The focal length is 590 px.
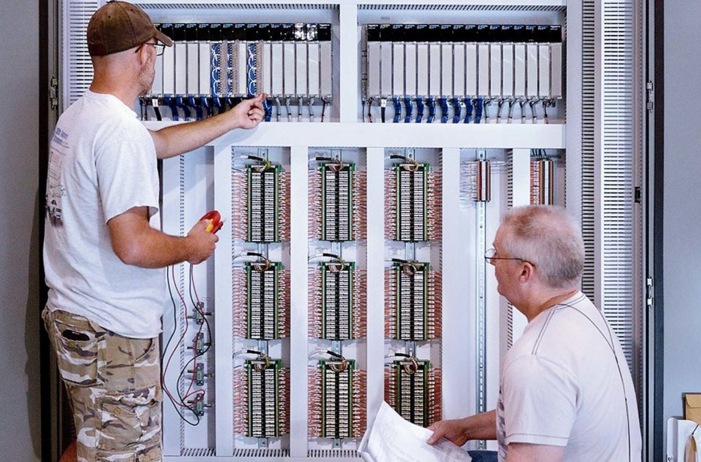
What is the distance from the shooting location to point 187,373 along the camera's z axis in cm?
239

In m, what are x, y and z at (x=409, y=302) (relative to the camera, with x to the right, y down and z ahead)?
(0.23, 0.28, 2.32)

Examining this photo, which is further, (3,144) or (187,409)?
(187,409)

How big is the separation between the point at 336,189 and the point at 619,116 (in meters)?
1.07

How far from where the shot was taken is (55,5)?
2102 millimetres

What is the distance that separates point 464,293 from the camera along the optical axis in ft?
7.46

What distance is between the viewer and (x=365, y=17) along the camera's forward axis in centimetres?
241

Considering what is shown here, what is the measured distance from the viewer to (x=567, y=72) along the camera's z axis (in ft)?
7.39

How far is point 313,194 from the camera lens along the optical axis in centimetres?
238

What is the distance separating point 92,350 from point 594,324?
49.8 inches

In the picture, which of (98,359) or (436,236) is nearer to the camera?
(98,359)

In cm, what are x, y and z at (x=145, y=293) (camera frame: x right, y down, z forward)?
(-56, 17, 160)

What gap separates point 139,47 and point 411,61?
1.04m

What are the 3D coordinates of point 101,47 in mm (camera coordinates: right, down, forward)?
(-681, -502, 1611)

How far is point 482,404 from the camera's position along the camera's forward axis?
2383 mm

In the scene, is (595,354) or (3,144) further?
(3,144)

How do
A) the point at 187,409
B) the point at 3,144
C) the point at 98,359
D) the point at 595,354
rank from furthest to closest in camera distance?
the point at 187,409 > the point at 3,144 > the point at 98,359 > the point at 595,354

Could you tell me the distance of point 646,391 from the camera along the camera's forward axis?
207 cm

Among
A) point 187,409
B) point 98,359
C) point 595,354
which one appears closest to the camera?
point 595,354

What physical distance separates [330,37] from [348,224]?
0.73 m

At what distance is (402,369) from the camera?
2.34m

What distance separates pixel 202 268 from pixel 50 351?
2.04ft

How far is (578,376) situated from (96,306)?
3.92ft
